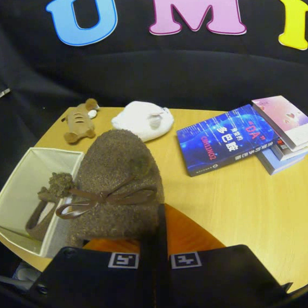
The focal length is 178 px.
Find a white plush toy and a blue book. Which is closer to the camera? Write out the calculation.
White plush toy: pixel (143, 119), depth: about 52.7 cm
Blue book: pixel (225, 141), depth: about 45.9 cm
Depths: 45.9 < 52.7
Closer: blue book
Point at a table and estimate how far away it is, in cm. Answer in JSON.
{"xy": [271, 204], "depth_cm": 34.8}
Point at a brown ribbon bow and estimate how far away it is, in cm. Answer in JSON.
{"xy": [100, 199], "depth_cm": 12.4}
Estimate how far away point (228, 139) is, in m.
0.459
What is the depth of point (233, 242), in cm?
29.7
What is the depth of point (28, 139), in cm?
94.7
